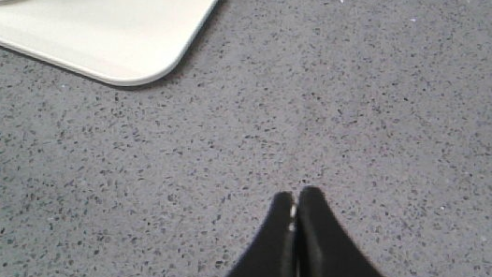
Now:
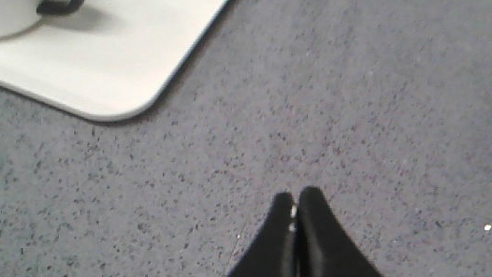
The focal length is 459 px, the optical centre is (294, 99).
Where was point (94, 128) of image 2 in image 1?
[117, 93]
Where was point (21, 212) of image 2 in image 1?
[48, 186]
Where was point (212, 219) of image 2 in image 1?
[245, 188]
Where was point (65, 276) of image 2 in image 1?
[97, 252]
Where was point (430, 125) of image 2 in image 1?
[481, 78]
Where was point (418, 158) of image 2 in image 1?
[468, 115]
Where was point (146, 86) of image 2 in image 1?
[169, 46]
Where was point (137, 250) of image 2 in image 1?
[168, 222]
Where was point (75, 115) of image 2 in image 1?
[96, 80]
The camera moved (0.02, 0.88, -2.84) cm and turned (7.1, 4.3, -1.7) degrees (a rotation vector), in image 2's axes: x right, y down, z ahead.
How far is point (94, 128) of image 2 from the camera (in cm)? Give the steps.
Same point in image 1: (117, 93)
Lens distortion: small
Corrected for the turn = (117, 93) rotated by (-7.1, -4.3, 1.7) degrees = (74, 145)
Shift in x = 74 - 94 = -20 px
Pixels from centre = 74 - 294 = -220 px
Depth = (focal length * move right - pixels from centre * move ahead) / shift = (459 * 0.02 - (-220) * (-2.84)) / (-20) = (9.18 - 624.8) / (-20) = -615.62 / (-20) = 30.8 cm
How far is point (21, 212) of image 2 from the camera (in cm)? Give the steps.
Same point in image 1: (48, 186)
Lens distortion: small
Corrected for the turn = (48, 186) rotated by (-7.1, -4.3, 1.7) degrees = (-11, 244)
Shift in x = -11 - 21 = -32 px
Pixels from centre = -11 - 294 = -305 px
Depth = (focal length * move right - pixels from centre * move ahead) / shift = (459 * 0.02 - (-305) * (-2.84)) / (-32) = (9.18 - 866.2) / (-32) = -857.02 / (-32) = 26.8 cm
